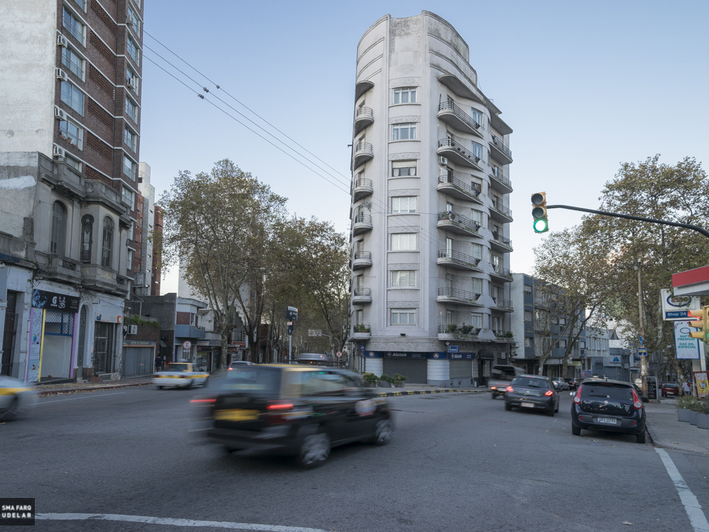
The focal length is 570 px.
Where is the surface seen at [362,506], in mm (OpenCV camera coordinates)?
(85, 2726, 6488)

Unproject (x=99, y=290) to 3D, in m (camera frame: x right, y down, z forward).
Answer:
(-15.59, 1.52, 34.65)

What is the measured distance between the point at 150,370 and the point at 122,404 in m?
29.8

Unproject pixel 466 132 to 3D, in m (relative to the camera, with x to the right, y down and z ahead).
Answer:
(9.76, -11.69, 50.12)

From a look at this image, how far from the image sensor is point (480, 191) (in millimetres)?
51148

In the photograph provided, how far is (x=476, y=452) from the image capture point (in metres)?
10.6

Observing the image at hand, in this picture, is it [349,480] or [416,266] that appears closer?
[349,480]

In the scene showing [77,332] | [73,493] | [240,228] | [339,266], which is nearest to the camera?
[73,493]

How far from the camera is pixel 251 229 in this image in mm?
44095

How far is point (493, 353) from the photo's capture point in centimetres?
5168

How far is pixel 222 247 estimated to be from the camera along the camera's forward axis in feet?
148

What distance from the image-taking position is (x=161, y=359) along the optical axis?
168ft

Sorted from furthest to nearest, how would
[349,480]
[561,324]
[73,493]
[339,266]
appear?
[561,324]
[339,266]
[349,480]
[73,493]

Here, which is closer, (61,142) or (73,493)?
(73,493)

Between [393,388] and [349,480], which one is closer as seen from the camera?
[349,480]

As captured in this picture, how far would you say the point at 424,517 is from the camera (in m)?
6.18

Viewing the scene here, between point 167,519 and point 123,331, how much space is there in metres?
36.5

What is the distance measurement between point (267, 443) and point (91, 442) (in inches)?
174

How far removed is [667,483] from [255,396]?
20.8 ft

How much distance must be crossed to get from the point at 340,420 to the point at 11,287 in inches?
919

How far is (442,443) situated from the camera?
454 inches

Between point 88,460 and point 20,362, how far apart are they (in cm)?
2208

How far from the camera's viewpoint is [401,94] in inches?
1839
